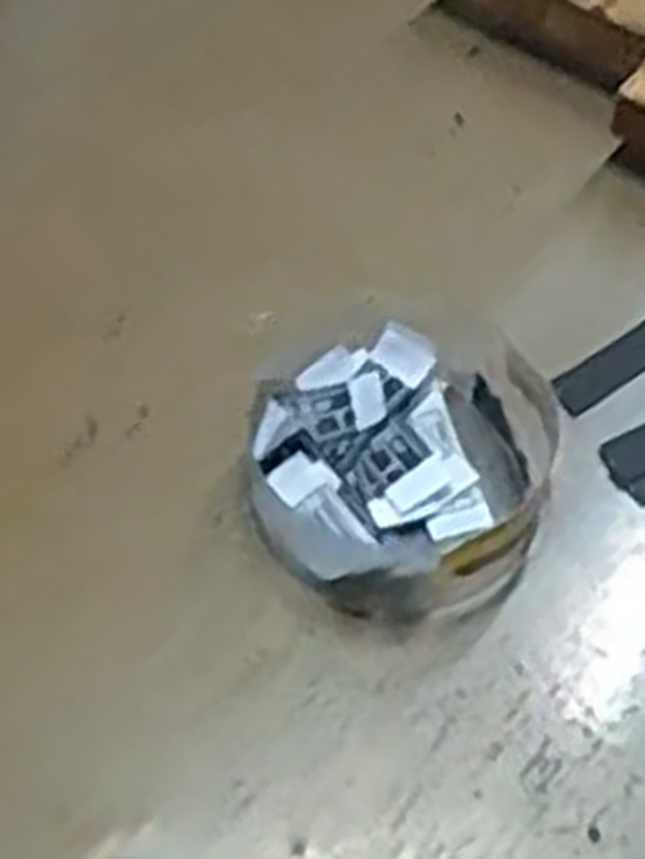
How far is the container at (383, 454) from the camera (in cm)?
45.2
